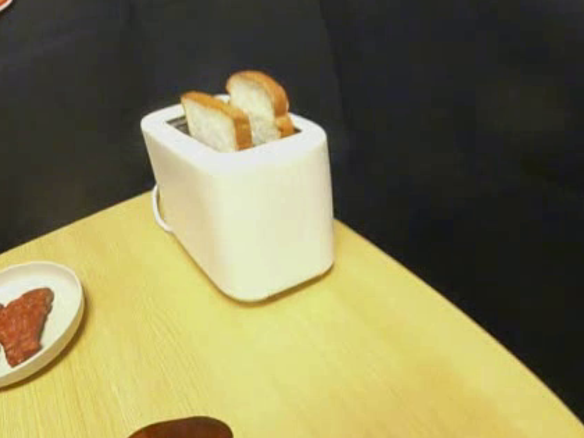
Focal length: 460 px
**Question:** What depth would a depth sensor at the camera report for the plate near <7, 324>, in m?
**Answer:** Looking through the camera, the plate near <7, 324> is about 0.374 m away.

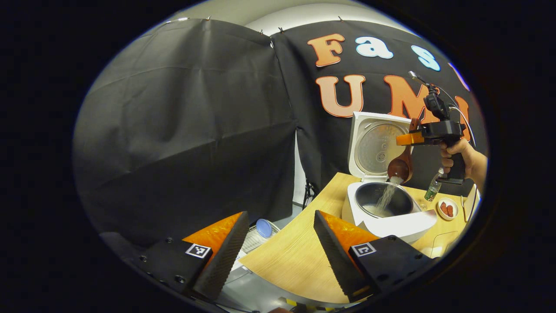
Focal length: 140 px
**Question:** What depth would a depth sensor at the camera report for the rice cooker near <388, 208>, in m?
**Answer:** Looking through the camera, the rice cooker near <388, 208> is about 0.369 m away.

